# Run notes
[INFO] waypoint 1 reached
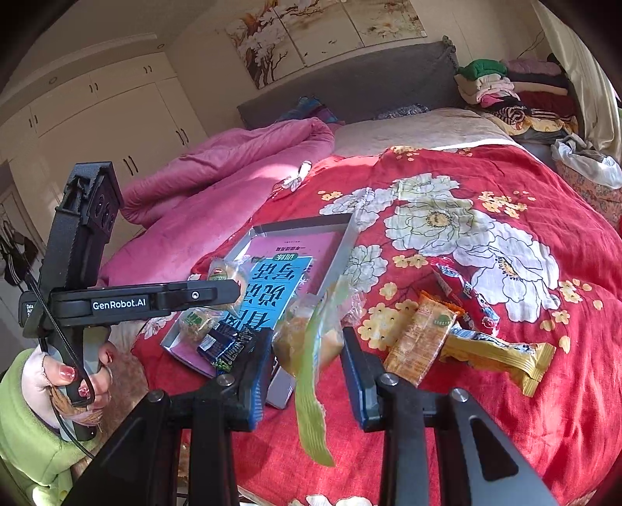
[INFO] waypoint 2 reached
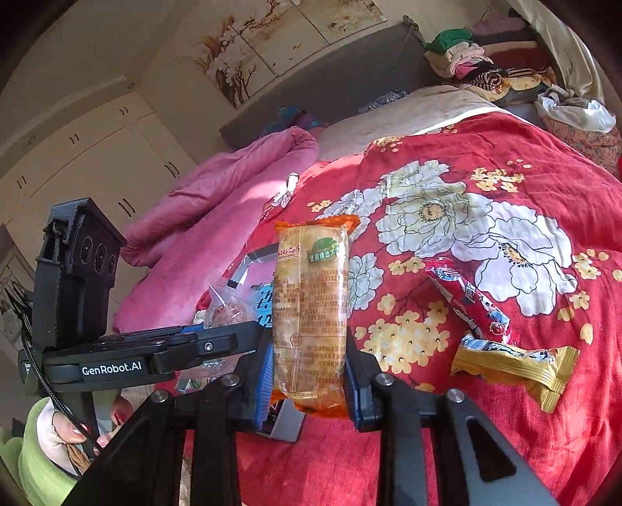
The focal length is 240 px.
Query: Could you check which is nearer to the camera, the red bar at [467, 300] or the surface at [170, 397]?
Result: the surface at [170, 397]
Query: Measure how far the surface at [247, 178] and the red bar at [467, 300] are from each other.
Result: ~87.3 centimetres
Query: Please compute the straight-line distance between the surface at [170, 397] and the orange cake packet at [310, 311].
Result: ~6.8 centimetres
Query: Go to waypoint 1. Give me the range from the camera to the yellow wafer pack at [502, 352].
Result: ~12.1 centimetres
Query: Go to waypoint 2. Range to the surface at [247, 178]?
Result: ~85.6 centimetres
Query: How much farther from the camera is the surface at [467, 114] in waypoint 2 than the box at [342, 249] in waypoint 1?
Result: 17.0 centimetres
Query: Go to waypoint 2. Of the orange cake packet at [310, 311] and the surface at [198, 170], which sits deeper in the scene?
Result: the surface at [198, 170]
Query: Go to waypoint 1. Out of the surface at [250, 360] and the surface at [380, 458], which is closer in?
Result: the surface at [250, 360]
